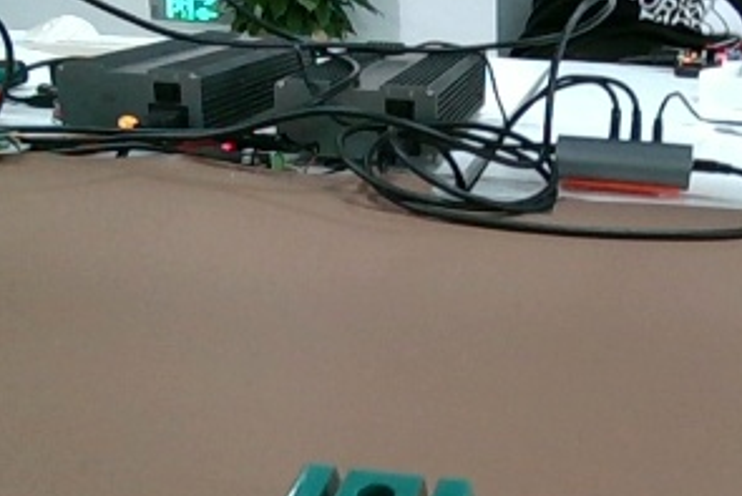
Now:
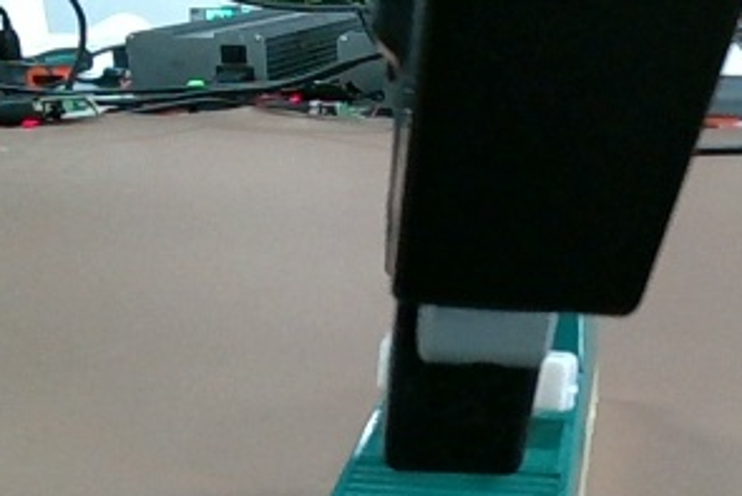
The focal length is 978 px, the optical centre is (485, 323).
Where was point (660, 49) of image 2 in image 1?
moved
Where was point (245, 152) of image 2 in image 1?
[168, 213]
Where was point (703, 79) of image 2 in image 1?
moved
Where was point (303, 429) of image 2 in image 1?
out of view
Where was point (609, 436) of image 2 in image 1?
out of view
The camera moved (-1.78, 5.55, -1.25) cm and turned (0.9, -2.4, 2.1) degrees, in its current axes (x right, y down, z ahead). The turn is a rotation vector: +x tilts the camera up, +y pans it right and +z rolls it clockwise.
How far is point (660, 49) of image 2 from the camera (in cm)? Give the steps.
Same point in image 1: it moved, so can't triangulate
Depth by eye ~ 11.3 cm
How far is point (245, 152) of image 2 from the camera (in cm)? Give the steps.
Same point in image 1: (168, 213)
Lens distortion: small
With the camera's turn undone = (168, 213) rotated by (-0.9, 2.4, -2.1) degrees = (210, 241)
Shift in y = 241 - 152 = 89 px
Pixels from centre = 241 - 323 = -82 px
Depth = (focal length * move down - pixels from centre * move ahead) / shift = (978 * 5.55 - (-82) * (-1.25)) / 89 = (5427.9 - 102.5) / 89 = 5325.4 / 89 = 59.8 cm
